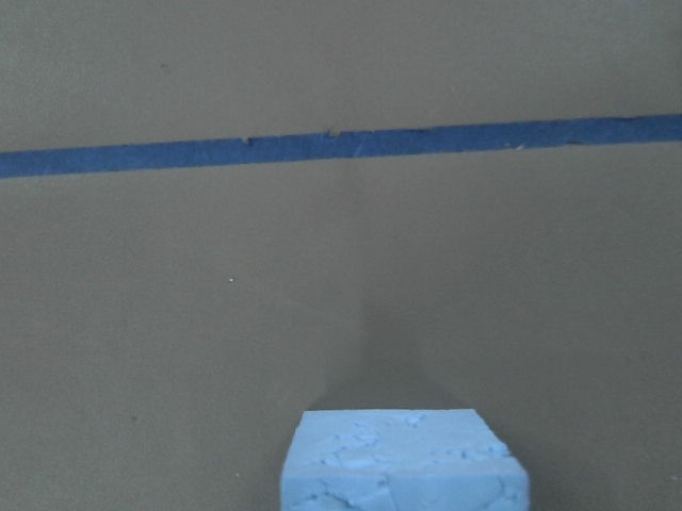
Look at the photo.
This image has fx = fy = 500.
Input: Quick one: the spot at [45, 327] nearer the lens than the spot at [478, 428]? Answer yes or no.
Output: no
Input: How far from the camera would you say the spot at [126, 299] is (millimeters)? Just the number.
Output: 182
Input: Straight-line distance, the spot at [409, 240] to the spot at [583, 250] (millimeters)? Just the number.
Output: 62
